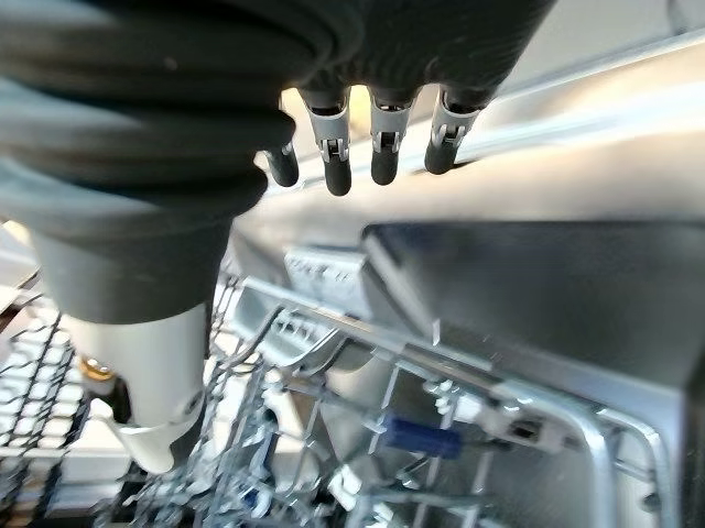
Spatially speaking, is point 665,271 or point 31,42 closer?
point 31,42

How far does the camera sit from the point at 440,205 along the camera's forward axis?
0.518ft

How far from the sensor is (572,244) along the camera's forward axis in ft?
0.394

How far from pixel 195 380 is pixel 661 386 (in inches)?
5.19

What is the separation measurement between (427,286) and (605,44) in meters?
0.104

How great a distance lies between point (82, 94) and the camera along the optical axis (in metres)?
0.044

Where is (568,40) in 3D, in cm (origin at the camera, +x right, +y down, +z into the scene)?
(7.9, -8.1, 11.9)

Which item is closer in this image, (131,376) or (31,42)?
(31,42)

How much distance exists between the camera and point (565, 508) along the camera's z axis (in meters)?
0.109

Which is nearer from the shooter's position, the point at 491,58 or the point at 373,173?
the point at 491,58

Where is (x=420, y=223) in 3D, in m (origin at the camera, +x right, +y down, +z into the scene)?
(0.039, -0.026, 0.166)

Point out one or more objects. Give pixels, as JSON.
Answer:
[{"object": "small blue clip", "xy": [419, 435]}, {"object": "pale label panel", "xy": [325, 266]}]

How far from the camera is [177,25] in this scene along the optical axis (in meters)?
0.042

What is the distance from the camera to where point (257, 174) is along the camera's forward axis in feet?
0.209

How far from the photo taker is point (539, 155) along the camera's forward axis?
125 millimetres

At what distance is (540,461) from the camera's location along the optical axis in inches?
4.55

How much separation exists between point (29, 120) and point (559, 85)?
14.5 centimetres

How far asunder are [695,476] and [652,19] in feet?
0.440
